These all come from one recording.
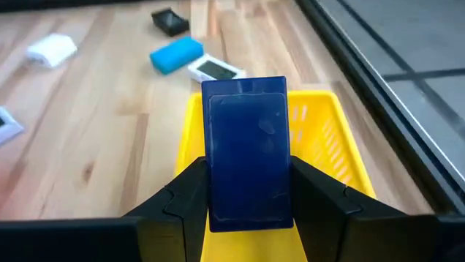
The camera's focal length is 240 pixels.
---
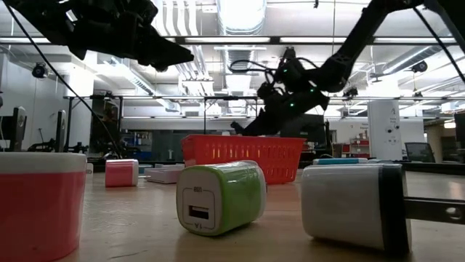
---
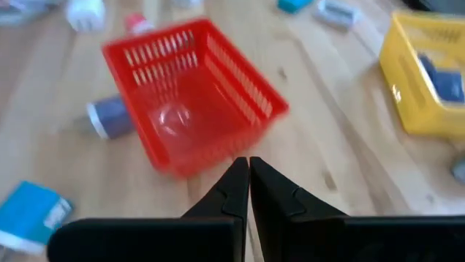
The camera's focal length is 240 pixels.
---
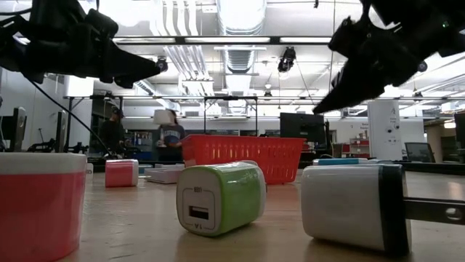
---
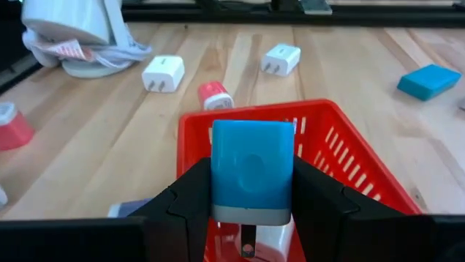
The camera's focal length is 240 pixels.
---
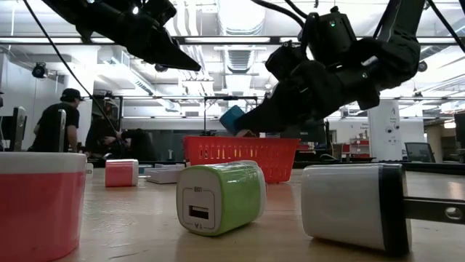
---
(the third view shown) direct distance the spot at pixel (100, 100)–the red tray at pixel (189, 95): 98mm
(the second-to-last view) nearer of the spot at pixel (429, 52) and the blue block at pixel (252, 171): The blue block at pixel (252, 171)
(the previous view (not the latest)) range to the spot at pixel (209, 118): 167mm
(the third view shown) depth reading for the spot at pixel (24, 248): 158mm
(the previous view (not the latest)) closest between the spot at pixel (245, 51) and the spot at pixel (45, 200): The spot at pixel (45, 200)
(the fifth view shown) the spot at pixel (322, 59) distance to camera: 346mm
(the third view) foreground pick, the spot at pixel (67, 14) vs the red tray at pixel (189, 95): The red tray at pixel (189, 95)
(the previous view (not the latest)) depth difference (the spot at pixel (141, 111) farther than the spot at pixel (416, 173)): 70mm
